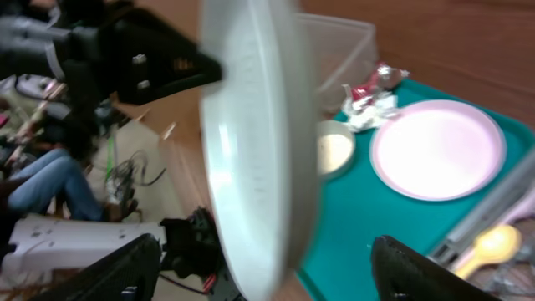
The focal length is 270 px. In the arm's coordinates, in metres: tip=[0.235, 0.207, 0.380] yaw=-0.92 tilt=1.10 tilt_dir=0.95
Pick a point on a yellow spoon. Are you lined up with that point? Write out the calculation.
Yellow spoon: at (496, 246)
Spot straight below the gripper: (301, 264)
Offset right in the image ~ 0.120 m
Offset up in the image ~ 0.058 m
Image right, in the arm's axes = (cos(yaw), sin(yaw)) = (cos(-0.92), sin(-0.92)) = (0.606, -0.796)
Image up, in the arm's axes = (-sin(yaw), cos(yaw)) = (0.796, 0.606)
Move = offset right * image right + offset up * image up = 0.120 * (0.606, -0.796) + 0.058 * (0.796, 0.606) = (0.119, -0.060) m
Goal = tip + move = (0.235, 0.207) + (0.119, -0.060) = (0.354, 0.147) m
Distance to move = sqrt(0.119**2 + (-0.060)**2) = 0.133 m
Lined up (within 0.02 m)? 0.133 >= 0.02, so no
